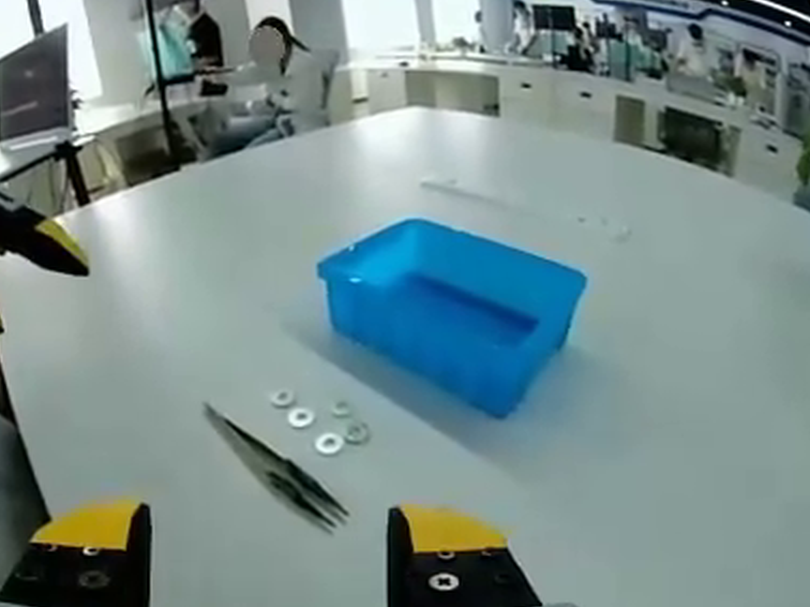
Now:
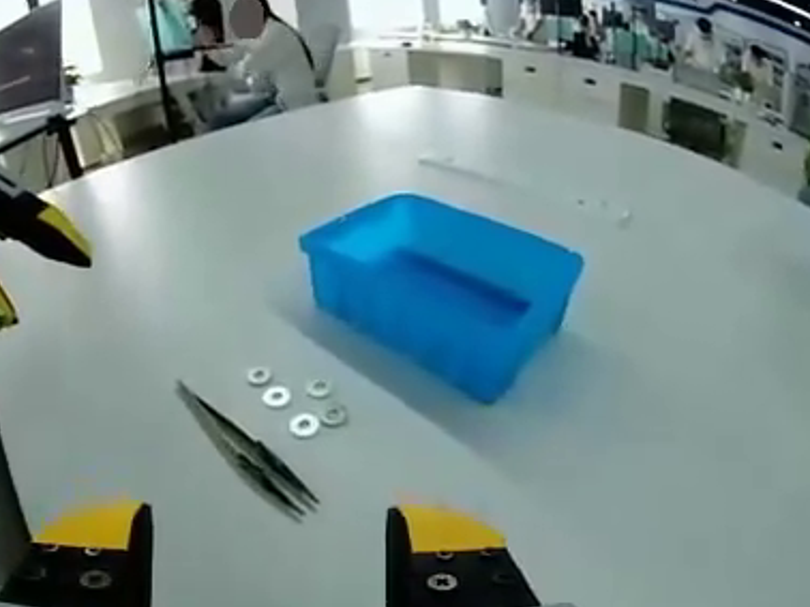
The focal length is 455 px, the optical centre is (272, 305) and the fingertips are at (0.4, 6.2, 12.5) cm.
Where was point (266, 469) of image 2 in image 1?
[296, 485]
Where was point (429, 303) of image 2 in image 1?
[443, 325]
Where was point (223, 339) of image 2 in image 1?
[240, 363]
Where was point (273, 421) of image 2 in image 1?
[299, 440]
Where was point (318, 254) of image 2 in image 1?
[334, 280]
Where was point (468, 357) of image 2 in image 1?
[480, 374]
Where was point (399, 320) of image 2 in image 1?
[413, 341]
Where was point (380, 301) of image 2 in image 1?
[395, 323]
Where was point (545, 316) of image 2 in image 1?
[551, 333]
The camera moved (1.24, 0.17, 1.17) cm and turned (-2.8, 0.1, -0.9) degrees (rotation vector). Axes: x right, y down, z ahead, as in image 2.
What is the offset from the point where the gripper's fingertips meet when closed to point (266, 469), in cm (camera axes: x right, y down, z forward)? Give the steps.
Same point in image 1: (296, 485)
Lens distortion: too large to triangulate
Depth by eye ≈ 22.0 cm
Right of the camera ≈ -0.3 cm
Down from the camera ≈ 8.3 cm
Offset = (right, down, depth) − fingertips = (-0.3, 8.3, 22.0) − (0.4, 6.2, 12.5) = (-0.7, 2.1, 9.5) cm
Would the fingertips close on that exact spot? no
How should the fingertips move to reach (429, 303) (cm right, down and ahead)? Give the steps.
Same point in image 1: (443, 325)
Lens distortion: too large to triangulate
Depth by eye ≈ 23.9 cm
Right of the camera ≈ 8.6 cm
Down from the camera ≈ -0.1 cm
Offset = (right, down, depth) − fingertips = (8.6, -0.1, 23.9) − (0.4, 6.2, 12.5) = (8.2, -6.3, 11.4) cm
Would the fingertips close on that exact spot? no
